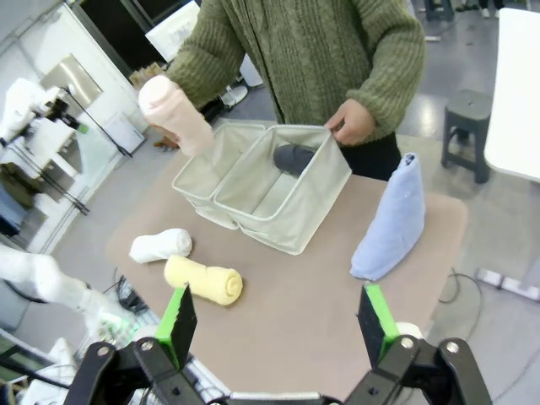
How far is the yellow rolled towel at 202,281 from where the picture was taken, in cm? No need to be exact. The yellow rolled towel at 202,281 sits about 70 centimeters away.
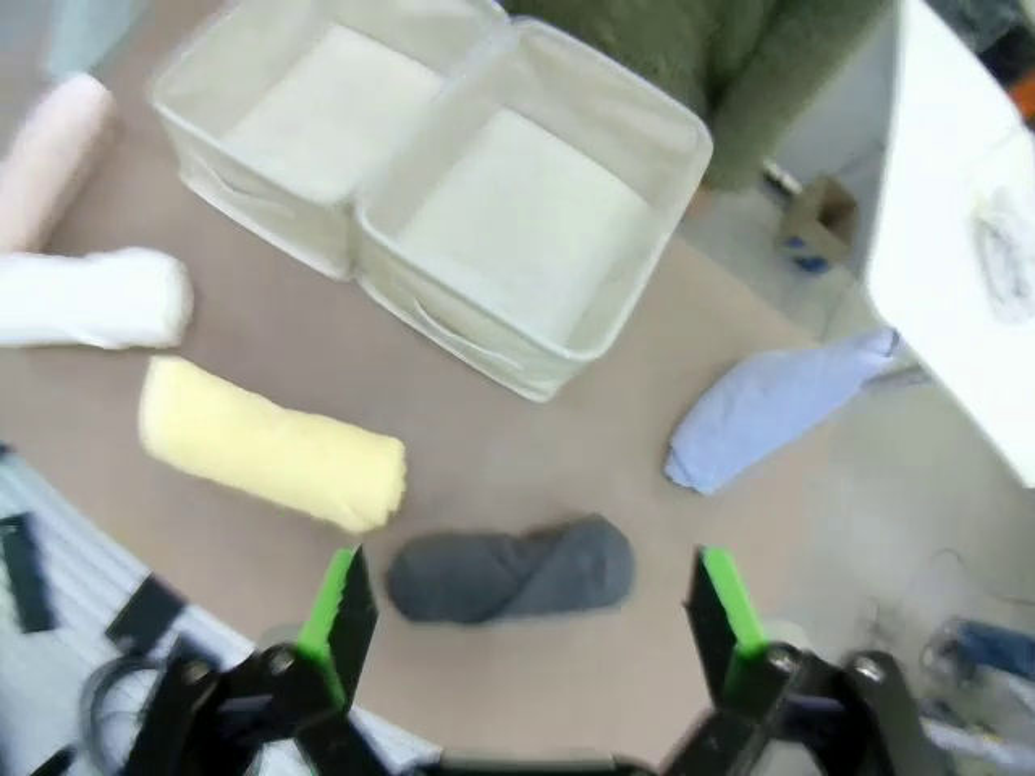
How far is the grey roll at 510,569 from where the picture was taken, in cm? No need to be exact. The grey roll at 510,569 sits about 45 centimeters away.
